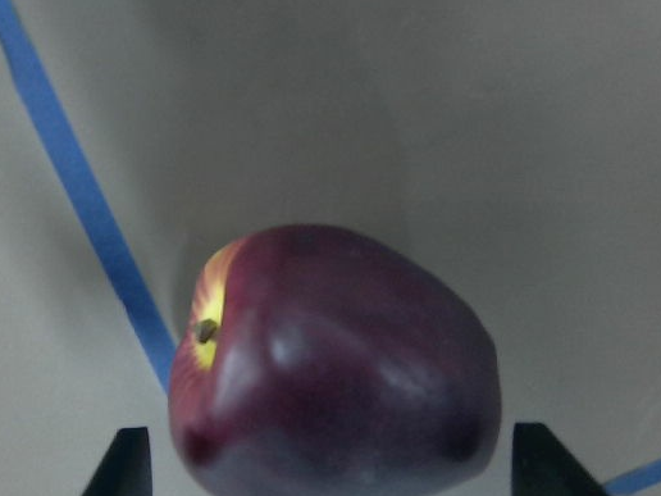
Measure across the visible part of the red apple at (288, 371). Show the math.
Physical span ≈ 8.4 cm
Opposite edges: (173, 366), (497, 382)
Span in the image = √((497 - 173)² + (382 - 366)²) = 324 px
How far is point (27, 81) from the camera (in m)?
0.17
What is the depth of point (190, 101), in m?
0.17
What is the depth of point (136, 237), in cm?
17.9
